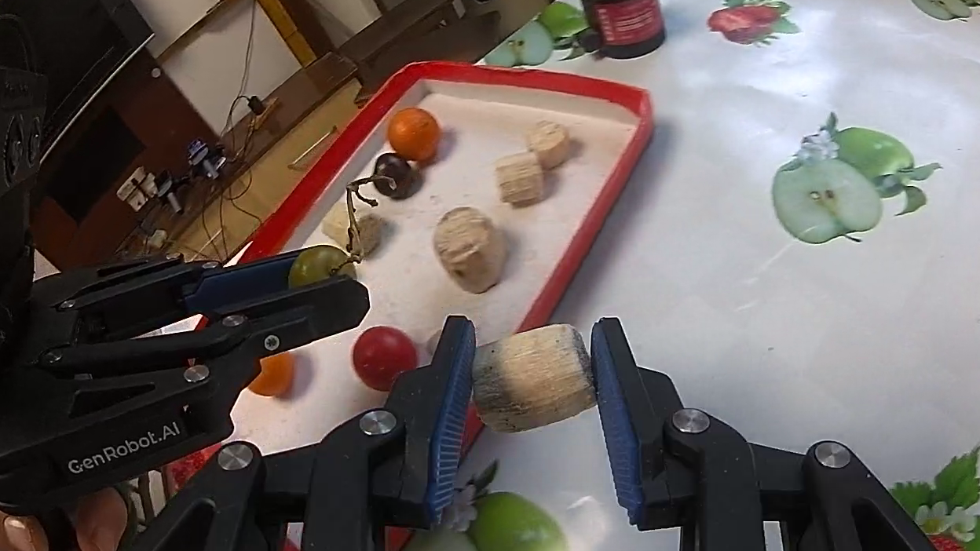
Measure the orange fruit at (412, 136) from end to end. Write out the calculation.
Real span ≈ 3.4 cm
Opposite edges: (405, 159), (422, 109)
Span in pixels = sqrt((422 - 405)^2 + (159 - 109)^2) = 53 px
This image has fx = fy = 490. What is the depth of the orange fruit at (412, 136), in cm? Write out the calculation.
Depth = focal length * real span / span in pixels = 490 * 3.4 / 53 = 31.4 cm
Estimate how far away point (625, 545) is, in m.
0.146
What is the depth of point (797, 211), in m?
0.212
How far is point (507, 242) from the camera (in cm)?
26.0
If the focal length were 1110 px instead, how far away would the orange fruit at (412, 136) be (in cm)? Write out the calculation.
Depth = focal length * real span / span in pixels = 1110 * 3.4 / 53 = 71.2 cm
